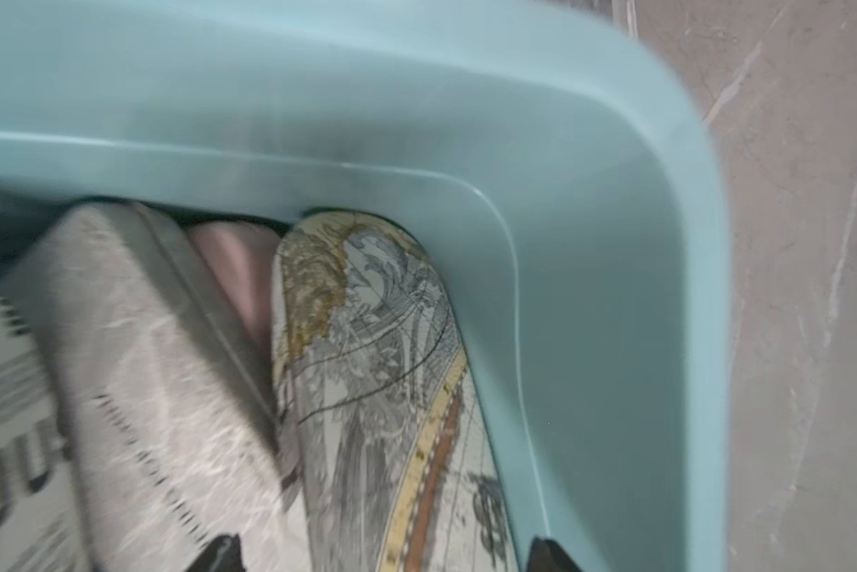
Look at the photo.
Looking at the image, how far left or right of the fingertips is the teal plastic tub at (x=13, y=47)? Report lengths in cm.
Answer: left: 5.4
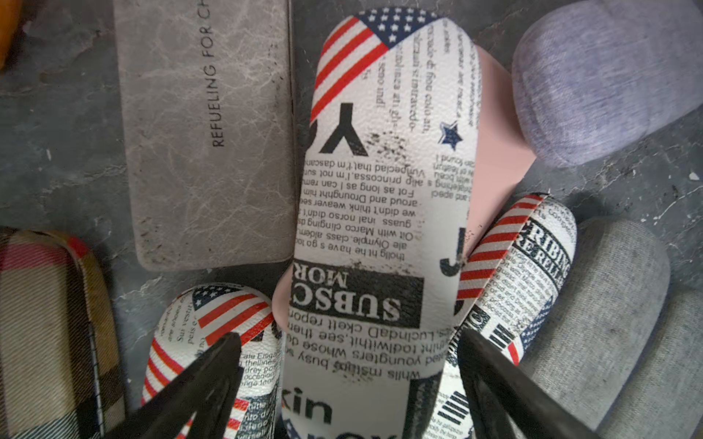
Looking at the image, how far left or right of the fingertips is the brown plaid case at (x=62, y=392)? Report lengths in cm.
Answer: left: 12.0
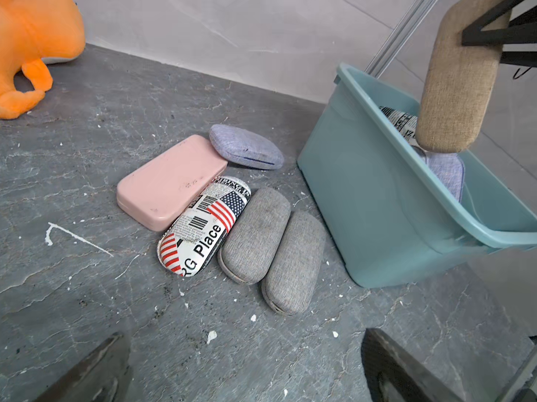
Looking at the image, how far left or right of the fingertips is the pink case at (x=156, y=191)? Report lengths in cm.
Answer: left: 10.6
